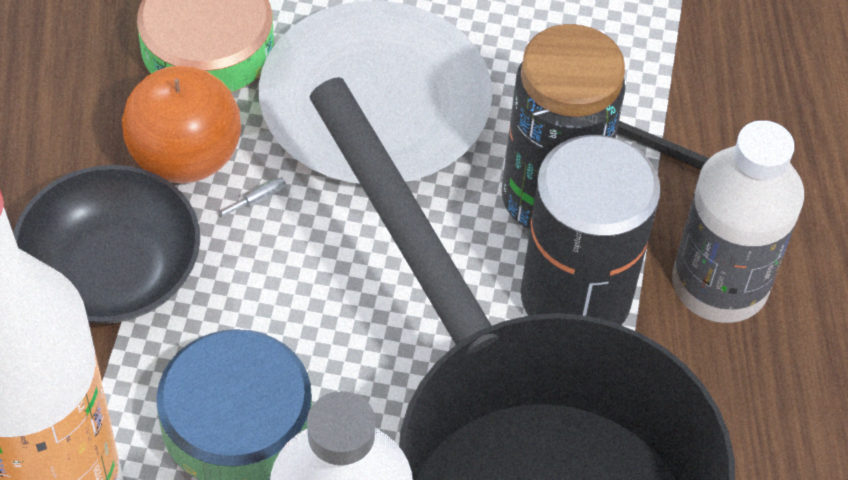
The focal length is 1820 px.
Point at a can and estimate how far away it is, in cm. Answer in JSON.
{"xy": [232, 404], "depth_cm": 99.1}
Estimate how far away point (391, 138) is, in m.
1.133
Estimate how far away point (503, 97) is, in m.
1.159
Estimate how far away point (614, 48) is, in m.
1.012
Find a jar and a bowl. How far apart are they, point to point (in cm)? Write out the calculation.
Jar: at (559, 104), depth ≈ 99.5 cm
Bowl: at (113, 238), depth ≈ 108.4 cm
Gap across the image ≈ 26.9 cm
Depth gap = 108.4 - 99.5 = 8.9 cm
Straight-line distance = √(gap across the image² + depth gap²) = √(26.9² + 8.9²) = 28.3 cm
